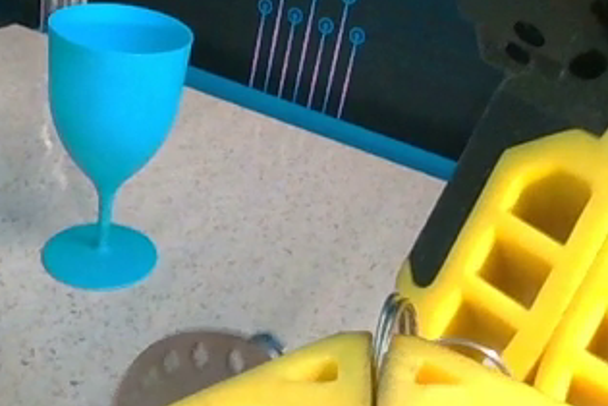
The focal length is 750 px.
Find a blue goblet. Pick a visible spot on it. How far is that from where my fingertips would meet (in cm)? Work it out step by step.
Where the fingertips would meet: pixel (374, 378), depth ≈ 9.3 cm
Blue goblet: pixel (118, 58), depth ≈ 40.8 cm
Ahead = object depth - fingertip depth = 40.8 - 9.3 = 31.5 cm
Right of the fingertips ≈ -13.5 cm
Down from the fingertips ≈ -5.7 cm
Total distance = √(ahead² + right² + down²) = √(31.5² + (-13.5)² + (-5.7)²) = 34.7 cm
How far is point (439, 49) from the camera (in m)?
0.764
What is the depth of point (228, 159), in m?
0.674
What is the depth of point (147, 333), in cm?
45.2
